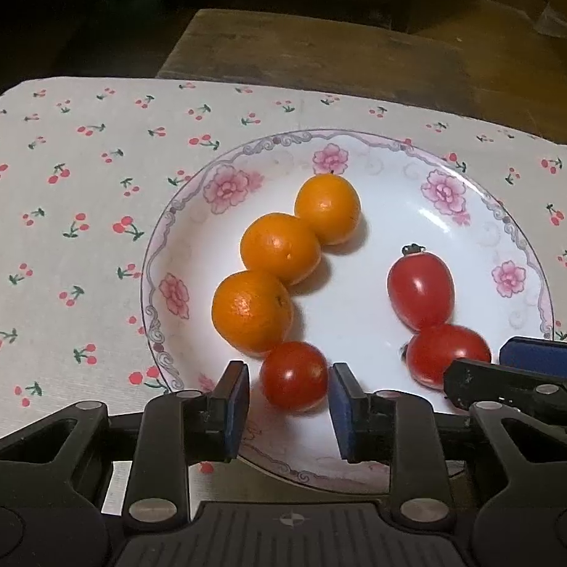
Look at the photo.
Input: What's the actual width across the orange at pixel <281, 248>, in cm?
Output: 3.6 cm
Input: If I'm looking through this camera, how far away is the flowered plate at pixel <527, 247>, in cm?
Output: 21.3 cm
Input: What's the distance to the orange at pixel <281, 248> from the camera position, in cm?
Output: 19.9 cm
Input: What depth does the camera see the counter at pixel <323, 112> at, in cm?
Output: 29.7 cm
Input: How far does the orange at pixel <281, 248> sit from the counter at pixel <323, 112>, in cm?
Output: 13.9 cm
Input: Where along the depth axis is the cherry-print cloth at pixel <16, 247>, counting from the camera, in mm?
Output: 222 mm
